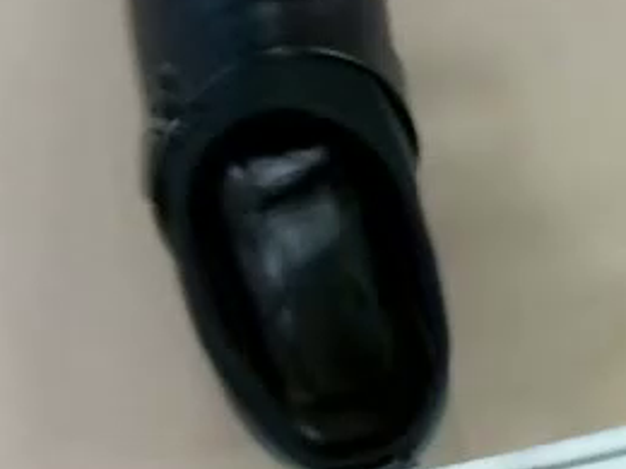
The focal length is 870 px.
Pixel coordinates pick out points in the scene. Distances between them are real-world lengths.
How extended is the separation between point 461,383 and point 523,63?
123mm

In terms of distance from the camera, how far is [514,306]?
32.2cm

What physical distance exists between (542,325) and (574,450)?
184mm

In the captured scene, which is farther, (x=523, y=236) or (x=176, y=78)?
(x=523, y=236)

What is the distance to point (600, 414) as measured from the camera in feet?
1.067

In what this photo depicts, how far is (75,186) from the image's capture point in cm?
32.1

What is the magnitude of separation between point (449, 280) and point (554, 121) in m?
0.071

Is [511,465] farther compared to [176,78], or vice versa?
[511,465]

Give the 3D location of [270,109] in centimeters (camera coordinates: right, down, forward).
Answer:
(-1.1, -3.1, 21.4)

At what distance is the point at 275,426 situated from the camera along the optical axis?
0.773ft

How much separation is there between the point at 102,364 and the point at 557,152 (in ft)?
0.621

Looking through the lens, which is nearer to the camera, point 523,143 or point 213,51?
point 213,51

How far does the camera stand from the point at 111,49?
31.5cm

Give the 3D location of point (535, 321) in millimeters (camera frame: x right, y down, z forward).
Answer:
(84, 33, 322)

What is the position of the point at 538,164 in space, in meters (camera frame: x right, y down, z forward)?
(0.082, -0.026, 0.315)

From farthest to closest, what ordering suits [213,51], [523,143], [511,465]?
1. [511,465]
2. [523,143]
3. [213,51]

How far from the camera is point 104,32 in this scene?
0.314 meters

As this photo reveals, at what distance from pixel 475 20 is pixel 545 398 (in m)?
0.146

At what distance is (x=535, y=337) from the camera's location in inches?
12.70

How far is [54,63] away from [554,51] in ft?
0.610

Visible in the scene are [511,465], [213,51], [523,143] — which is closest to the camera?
[213,51]

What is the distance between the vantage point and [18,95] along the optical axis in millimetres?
317

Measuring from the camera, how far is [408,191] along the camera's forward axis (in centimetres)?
22.3
